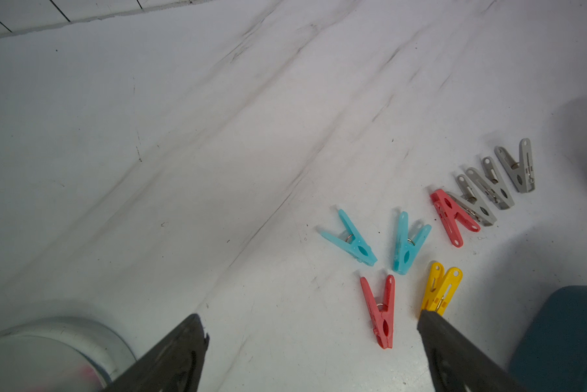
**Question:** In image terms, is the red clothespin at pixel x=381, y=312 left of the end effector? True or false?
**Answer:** False.

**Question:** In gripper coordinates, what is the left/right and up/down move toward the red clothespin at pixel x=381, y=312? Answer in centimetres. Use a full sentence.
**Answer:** The sideways and vertical offset from the gripper's axis to the red clothespin at pixel x=381, y=312 is 6.6 cm to the right and 8.4 cm down.

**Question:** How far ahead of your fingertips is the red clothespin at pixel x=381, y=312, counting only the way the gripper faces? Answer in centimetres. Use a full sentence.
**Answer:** Along the tool axis, the red clothespin at pixel x=381, y=312 sits beyond the tool tip by 6.7 cm.

